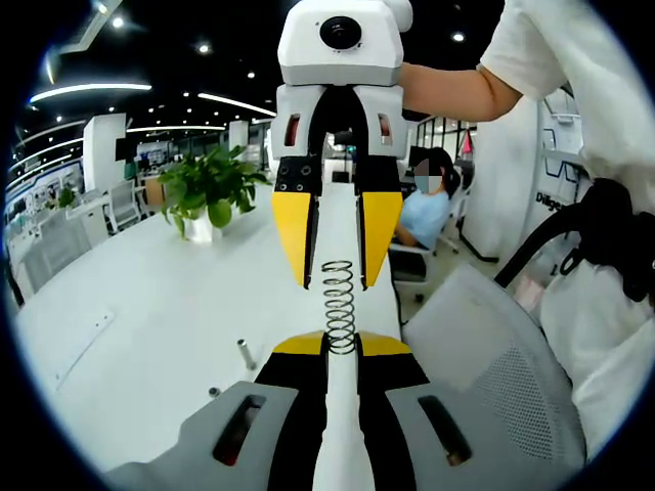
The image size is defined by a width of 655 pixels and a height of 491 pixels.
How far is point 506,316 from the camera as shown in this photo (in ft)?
0.600

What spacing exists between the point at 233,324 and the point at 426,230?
94.8 centimetres

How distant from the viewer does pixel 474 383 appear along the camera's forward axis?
0.177 m

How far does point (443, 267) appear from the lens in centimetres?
207.6

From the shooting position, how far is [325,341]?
0.102m

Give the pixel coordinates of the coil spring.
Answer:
[341, 305]

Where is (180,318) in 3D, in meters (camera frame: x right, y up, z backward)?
(-0.296, -0.149, -0.310)

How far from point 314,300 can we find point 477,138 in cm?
290.3

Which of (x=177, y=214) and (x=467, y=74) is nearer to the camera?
(x=467, y=74)

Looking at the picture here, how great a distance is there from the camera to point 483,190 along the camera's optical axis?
2148 millimetres

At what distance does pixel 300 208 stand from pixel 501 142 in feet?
8.911

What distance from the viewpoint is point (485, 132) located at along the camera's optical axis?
1.995m

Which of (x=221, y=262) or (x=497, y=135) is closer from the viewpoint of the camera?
(x=221, y=262)

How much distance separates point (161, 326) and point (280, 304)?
25.0 cm

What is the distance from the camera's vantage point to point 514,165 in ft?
5.308

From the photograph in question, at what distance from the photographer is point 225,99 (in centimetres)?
410.2

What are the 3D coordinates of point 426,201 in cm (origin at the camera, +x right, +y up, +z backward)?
(45.5, 20.0, -104.3)

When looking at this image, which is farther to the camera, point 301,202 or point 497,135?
point 497,135
